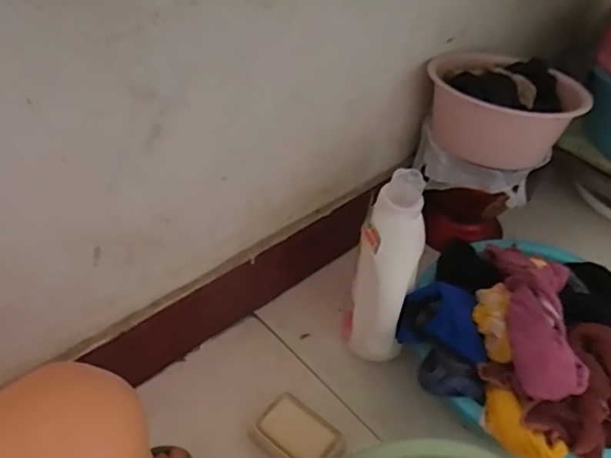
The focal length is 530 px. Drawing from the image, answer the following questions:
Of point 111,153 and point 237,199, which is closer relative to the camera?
point 111,153

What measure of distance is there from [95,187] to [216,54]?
204 mm

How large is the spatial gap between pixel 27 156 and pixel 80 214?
0.335 ft

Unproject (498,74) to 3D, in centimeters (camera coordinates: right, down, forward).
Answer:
(32.0, -25.7, 87.1)

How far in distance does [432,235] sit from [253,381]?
439mm

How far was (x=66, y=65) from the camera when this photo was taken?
18.67 inches

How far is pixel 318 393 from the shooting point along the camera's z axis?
76.3cm

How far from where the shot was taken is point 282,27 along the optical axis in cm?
63.9

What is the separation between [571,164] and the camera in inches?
42.37

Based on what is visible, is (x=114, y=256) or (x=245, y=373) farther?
(x=245, y=373)

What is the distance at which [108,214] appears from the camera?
0.62 m

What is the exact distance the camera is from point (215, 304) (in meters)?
0.81

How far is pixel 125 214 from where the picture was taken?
2.092ft

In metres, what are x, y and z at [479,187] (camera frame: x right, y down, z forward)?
(0.296, -0.071, 0.893)

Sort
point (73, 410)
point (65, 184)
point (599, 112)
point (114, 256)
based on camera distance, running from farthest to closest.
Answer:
point (599, 112)
point (114, 256)
point (65, 184)
point (73, 410)

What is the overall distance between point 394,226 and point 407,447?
273 millimetres

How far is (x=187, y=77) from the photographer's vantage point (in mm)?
591

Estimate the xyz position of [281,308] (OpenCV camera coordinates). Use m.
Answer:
(-0.042, 0.138, 0.913)

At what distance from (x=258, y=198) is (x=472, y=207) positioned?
403mm

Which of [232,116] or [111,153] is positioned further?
[232,116]

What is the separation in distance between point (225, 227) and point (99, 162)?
22.7 cm

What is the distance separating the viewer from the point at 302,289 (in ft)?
3.09

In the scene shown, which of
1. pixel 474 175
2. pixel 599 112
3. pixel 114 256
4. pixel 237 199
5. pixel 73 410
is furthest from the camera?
pixel 599 112
